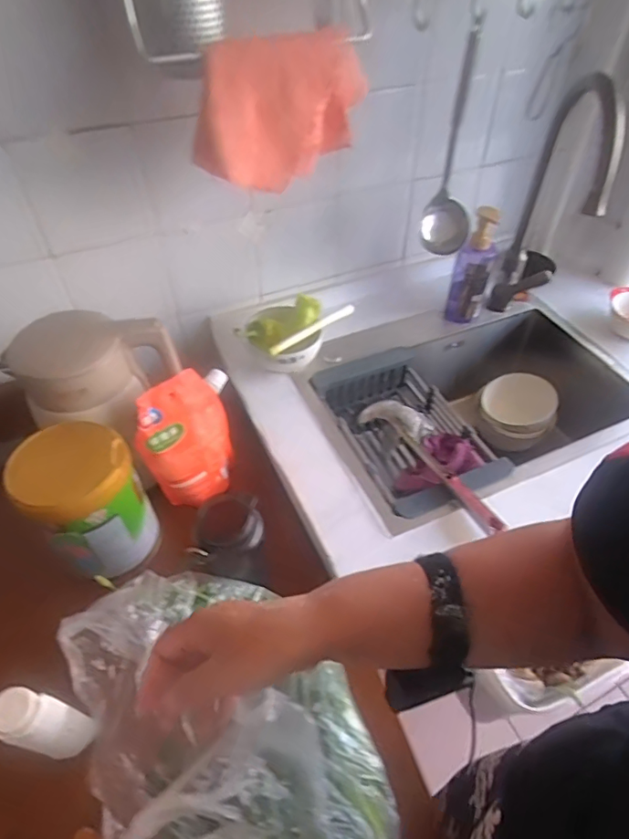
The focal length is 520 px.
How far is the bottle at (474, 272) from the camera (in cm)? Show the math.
Endpoints: (493, 207), (456, 323)
Real size ≈ 24.5 cm
Apparent size = √((493 − 456)² + (323 − 207)²) = 122 px
Distance = focal length × real size ÷ apparent size = 520 × 24.5 ÷ 122 = 104.4 cm
